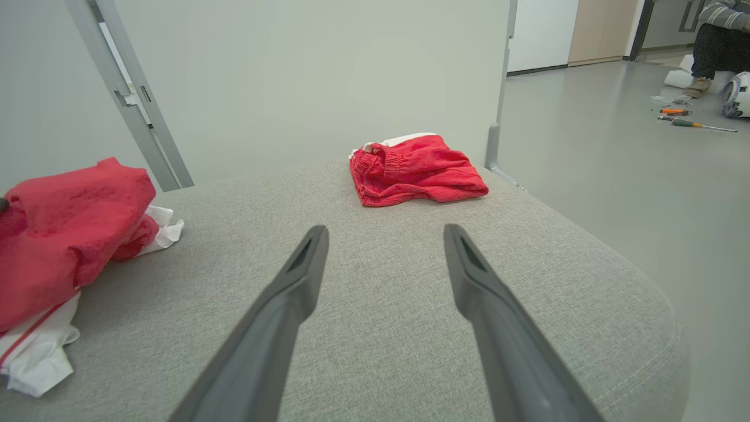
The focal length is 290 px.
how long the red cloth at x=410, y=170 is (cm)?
15.5 centimetres

